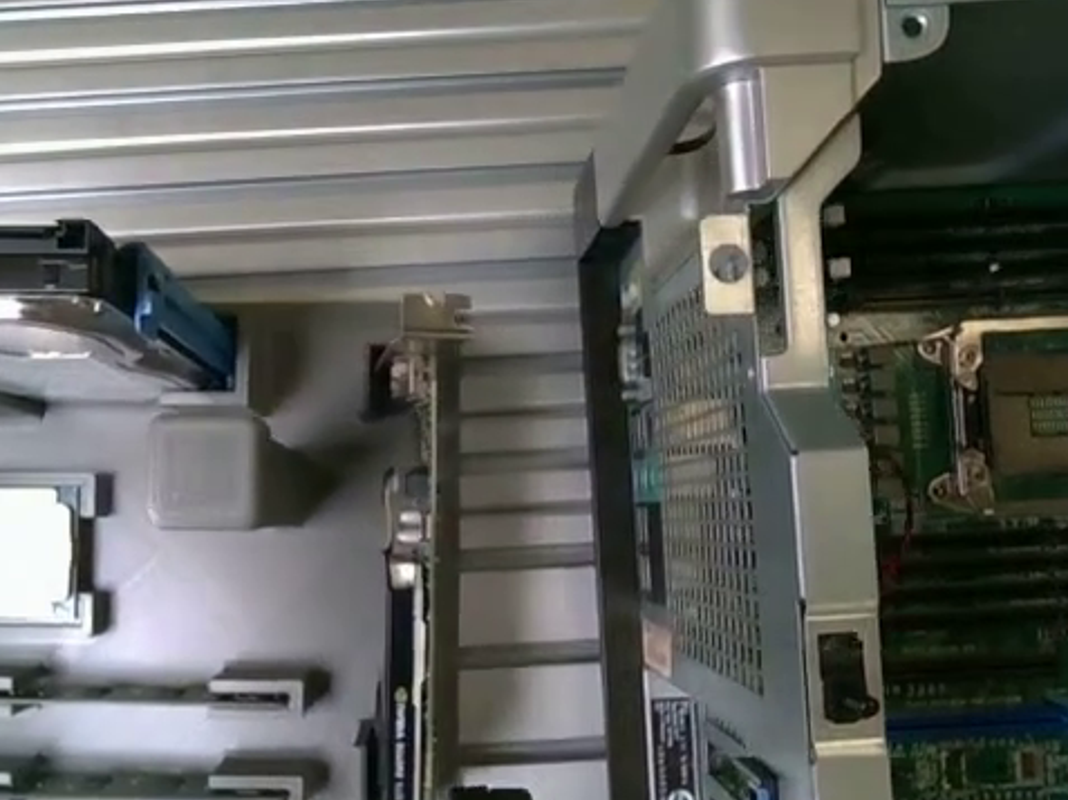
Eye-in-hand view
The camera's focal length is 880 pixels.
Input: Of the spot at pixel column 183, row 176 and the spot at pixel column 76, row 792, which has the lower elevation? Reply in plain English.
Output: The one that's lower is the spot at pixel column 183, row 176.
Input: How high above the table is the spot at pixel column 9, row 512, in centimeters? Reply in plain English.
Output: The spot at pixel column 9, row 512 is 2.3 centimeters above the table.
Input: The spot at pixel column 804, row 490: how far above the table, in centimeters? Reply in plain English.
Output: Measured up from the table, the spot at pixel column 804, row 490 is at 17.3 centimeters.
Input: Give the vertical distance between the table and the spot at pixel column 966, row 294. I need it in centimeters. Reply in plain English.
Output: Measured up from the table, the spot at pixel column 966, row 294 is at 2.3 centimeters.
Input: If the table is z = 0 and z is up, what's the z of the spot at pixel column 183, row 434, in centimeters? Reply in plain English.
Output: Relative to the table, the height of the spot at pixel column 183, row 434 is 14.8 centimeters.
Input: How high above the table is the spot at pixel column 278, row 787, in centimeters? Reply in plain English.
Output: The spot at pixel column 278, row 787 is 2.9 centimeters above the table.
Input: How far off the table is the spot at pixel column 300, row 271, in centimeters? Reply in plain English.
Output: Relative to the table, the height of the spot at pixel column 300, row 271 is 0.0 centimeters.
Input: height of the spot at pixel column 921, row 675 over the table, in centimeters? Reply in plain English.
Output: The spot at pixel column 921, row 675 is 2.4 centimeters above the table.
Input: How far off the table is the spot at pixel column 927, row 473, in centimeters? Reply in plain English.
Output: Relative to the table, the height of the spot at pixel column 927, row 473 is 2.0 centimeters.
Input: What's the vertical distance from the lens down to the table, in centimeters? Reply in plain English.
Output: The lens's height over the table is 36.6 centimeters.
